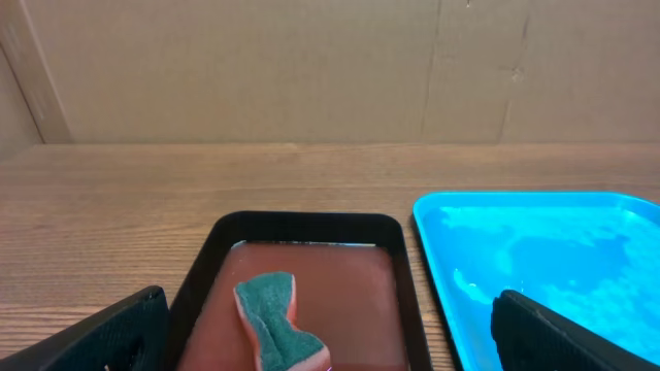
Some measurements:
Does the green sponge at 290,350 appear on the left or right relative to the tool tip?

left

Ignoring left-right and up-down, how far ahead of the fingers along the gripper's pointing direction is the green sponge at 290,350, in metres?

0.086

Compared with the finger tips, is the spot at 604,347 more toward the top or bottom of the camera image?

bottom

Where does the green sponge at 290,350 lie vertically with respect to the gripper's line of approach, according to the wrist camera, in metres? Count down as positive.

0.130

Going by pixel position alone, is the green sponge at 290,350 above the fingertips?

no

